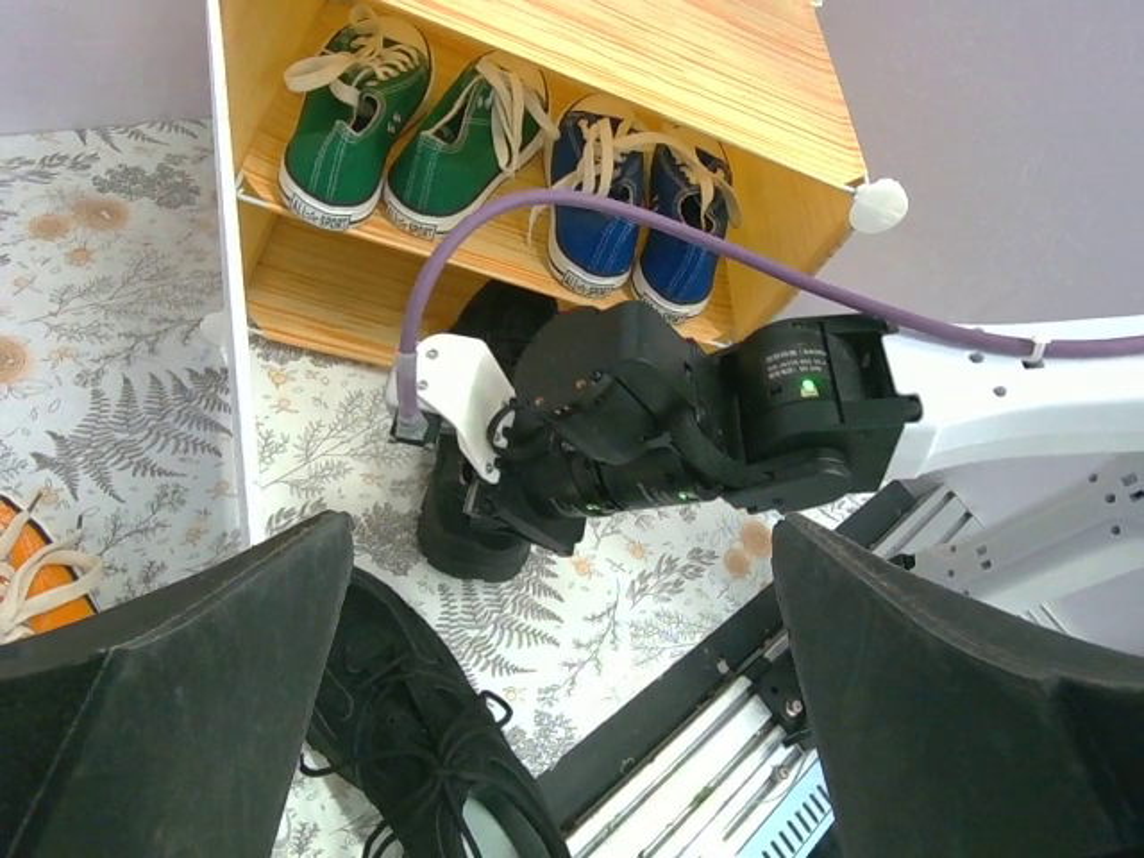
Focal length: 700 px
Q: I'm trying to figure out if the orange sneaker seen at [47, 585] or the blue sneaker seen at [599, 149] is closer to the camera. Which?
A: orange sneaker
